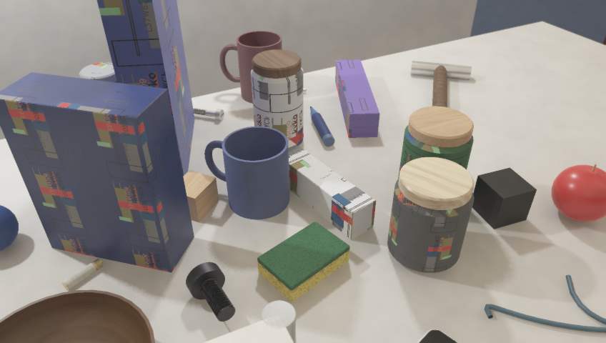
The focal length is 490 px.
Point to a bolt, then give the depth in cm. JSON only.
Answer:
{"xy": [210, 113], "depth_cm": 81.4}

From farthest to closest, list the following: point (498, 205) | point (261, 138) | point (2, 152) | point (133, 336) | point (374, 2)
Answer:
1. point (374, 2)
2. point (2, 152)
3. point (261, 138)
4. point (498, 205)
5. point (133, 336)

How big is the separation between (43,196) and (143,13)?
8.84 inches

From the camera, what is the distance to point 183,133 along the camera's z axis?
68.0 cm

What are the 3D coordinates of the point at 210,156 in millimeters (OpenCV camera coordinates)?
(-120, -20, 640)

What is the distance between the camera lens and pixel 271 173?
0.583m

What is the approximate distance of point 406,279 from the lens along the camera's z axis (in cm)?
53.9

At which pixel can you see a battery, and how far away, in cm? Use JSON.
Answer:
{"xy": [82, 274], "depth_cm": 53.4}

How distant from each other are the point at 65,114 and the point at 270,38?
48.1 centimetres

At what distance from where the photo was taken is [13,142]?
0.489 metres

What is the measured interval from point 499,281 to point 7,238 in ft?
1.804

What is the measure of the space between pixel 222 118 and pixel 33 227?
33.0cm

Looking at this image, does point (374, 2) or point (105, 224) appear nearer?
point (105, 224)

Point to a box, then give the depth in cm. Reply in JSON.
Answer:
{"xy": [100, 167], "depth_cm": 47.8}

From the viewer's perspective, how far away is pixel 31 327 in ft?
1.513

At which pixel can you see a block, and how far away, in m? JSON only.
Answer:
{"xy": [200, 194], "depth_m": 0.600}

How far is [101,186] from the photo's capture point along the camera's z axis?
49.4 centimetres

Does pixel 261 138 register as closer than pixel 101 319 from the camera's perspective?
No

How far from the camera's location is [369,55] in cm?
131.2

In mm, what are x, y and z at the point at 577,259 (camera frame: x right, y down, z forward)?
(313, 101, 561)

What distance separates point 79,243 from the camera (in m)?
0.559
